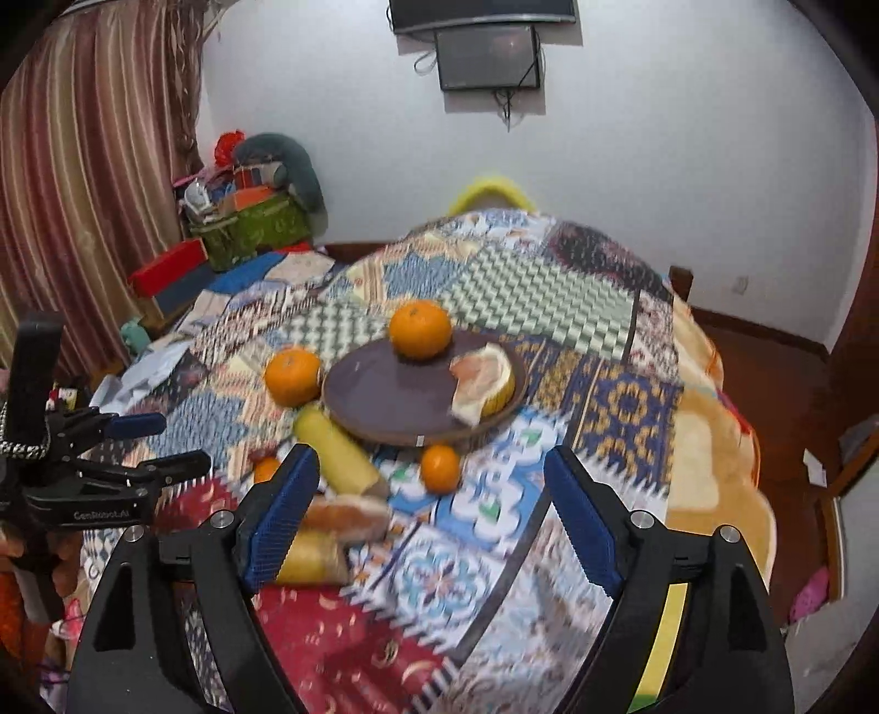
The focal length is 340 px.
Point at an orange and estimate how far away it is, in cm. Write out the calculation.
Location: (419, 330)
Opposite edges: (390, 338), (450, 321)
Size in pixels = sqrt((450 - 390)^2 + (338 - 321)^2) = 62 px
Physical size ≈ 6.6 cm
Distance from the camera = focal length * physical size / size in pixels = 340 * 6.6 / 62 = 36.2 cm
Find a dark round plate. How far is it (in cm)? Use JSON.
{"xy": [383, 397], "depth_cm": 31.8}
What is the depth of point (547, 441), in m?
0.257
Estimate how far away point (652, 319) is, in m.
0.415
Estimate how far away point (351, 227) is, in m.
1.654
